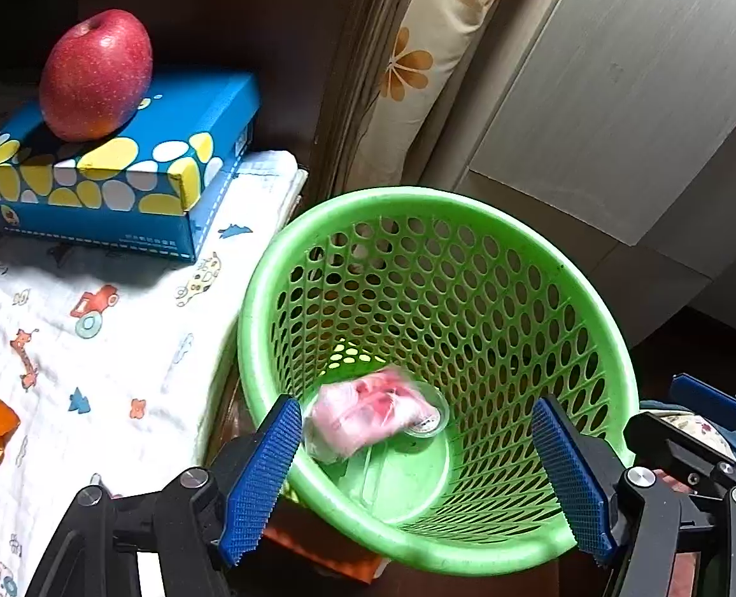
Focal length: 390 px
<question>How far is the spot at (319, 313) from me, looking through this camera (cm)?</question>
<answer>31.9 centimetres.</answer>
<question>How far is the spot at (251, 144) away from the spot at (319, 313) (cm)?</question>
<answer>17.8 centimetres.</answer>
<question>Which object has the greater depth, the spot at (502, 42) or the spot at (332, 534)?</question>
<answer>The spot at (502, 42).</answer>
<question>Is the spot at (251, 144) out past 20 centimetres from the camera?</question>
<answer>Yes.</answer>
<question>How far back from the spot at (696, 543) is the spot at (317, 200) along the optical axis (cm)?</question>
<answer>35.8 centimetres.</answer>
